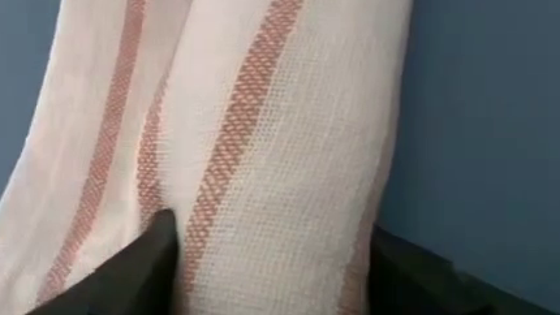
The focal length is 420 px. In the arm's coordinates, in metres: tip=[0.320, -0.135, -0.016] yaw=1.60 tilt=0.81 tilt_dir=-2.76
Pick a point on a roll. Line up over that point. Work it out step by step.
Roll: at (274, 249)
Spot straight below the gripper: (257, 242)
Offset right in the picture ≈ 0.010 m
Offset up in the picture ≈ -0.007 m
Picture right, in the arm's axes = (cos(yaw), sin(yaw)) = (cos(1.60), sin(1.60)) = (-0.029, 1.000)
Picture up, in the arm's axes = (-sin(yaw), cos(yaw)) = (-1.000, -0.029)
Move = offset right × picture right + offset up × picture up = 0.010 × (-0.029, 1.000) + (-0.007) × (-1.000, -0.029) = (0.007, 0.010) m
Goal = tip + move = (0.320, -0.135) + (0.007, 0.010) = (0.327, -0.125) m
Length of the move = √(0.007² + 0.010²) = 0.012 m
Already lined up (within 0.02 m)? 0.012 < 0.02, so yes
